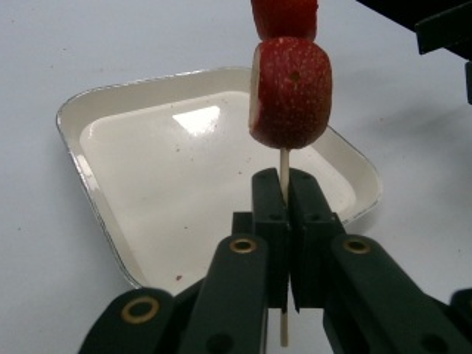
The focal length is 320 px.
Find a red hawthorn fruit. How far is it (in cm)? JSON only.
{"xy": [292, 71], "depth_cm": 8.0}
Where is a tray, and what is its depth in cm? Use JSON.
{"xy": [168, 157], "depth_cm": 19.0}
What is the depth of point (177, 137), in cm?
20.4
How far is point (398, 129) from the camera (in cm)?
26.6
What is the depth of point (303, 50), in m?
0.08
